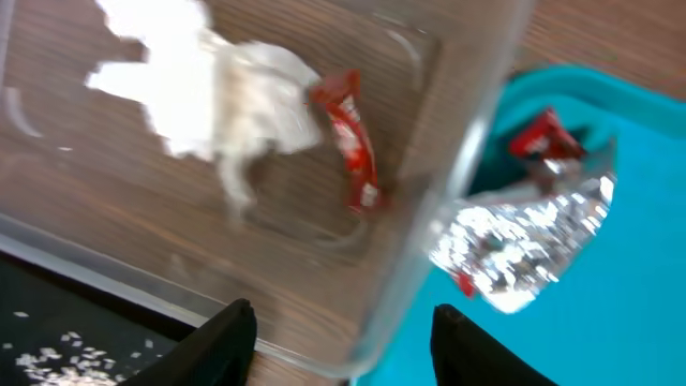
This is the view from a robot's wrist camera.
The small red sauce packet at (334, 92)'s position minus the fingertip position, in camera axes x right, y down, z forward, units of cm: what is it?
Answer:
(-0.5, -9.8, 12.6)
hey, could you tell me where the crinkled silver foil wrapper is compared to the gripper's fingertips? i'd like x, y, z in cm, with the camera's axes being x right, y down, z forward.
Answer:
(9.5, -1.1, 9.5)
